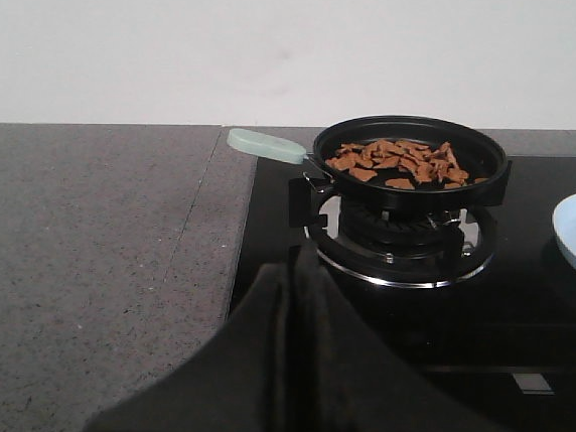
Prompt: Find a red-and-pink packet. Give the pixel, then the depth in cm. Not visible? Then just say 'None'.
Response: None

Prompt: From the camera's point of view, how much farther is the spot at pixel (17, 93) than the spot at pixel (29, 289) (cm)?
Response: 28.0 cm

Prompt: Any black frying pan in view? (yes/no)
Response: yes

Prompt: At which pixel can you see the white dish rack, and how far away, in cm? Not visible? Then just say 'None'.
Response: None

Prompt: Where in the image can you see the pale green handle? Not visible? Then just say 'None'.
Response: (267, 145)

